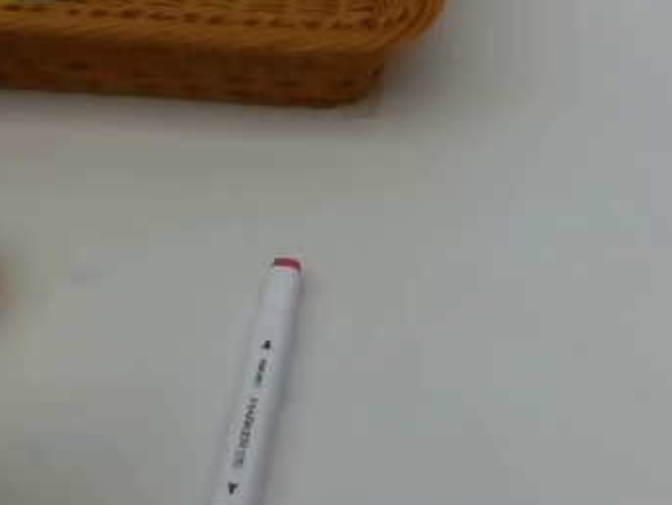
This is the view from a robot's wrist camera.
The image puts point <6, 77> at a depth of 0.55 m.
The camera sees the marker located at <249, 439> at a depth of 0.42 m.
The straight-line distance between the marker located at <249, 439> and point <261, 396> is 0.02 m.
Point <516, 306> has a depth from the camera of 0.48 m.
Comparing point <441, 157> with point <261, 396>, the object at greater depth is point <441, 157>.
